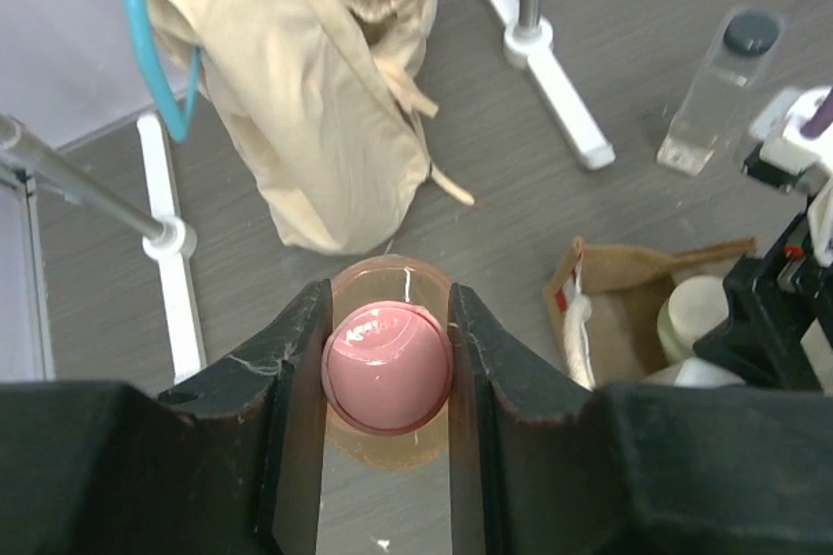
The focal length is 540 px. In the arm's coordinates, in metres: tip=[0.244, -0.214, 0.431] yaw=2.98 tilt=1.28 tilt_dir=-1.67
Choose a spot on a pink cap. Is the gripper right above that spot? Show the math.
Pink cap: pixel (388, 363)
Going straight down, the gripper lands at: (385, 295)
Gap right in the picture ≈ 0.007 m
Gap up in the picture ≈ -0.023 m
Picture right, in the arm's axes = (cos(yaw), sin(yaw)) = (cos(2.98), sin(2.98)) = (-0.987, 0.161)
Picture up, in the arm's axes = (-sin(yaw), cos(yaw)) = (-0.161, -0.987)
Move = gap right * picture right + gap up * picture up = 0.007 * (-0.987, 0.161) + (-0.023) * (-0.161, -0.987) = (-0.003, 0.024) m
New position = tip + move = (0.244, -0.214) + (-0.003, 0.024) = (0.241, -0.190) m
Length of the move = sqrt((-0.003)^2 + 0.024^2) = 0.024 m
Lined up (within 0.02 m)? 0.024 >= 0.02, so no
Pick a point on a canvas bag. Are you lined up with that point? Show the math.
Canvas bag: pixel (312, 40)
Going straight down, the gripper lands at: (385, 295)
Gap right in the picture ≈ -0.070 m
Gap up in the picture ≈ 0.196 m
Picture right, in the arm's axes = (cos(yaw), sin(yaw)) = (cos(2.98), sin(2.98)) = (-0.987, 0.161)
Picture up, in the arm's axes = (-sin(yaw), cos(yaw)) = (-0.161, -0.987)
Move = gap right * picture right + gap up * picture up = -0.070 * (-0.987, 0.161) + 0.196 * (-0.161, -0.987) = (0.038, -0.205) m
New position = tip + move = (0.244, -0.214) + (0.038, -0.205) = (0.282, -0.419) m
Length of the move = sqrt(0.038^2 + (-0.205)^2) = 0.208 m
Lined up (within 0.02 m)? 0.208 >= 0.02, so no
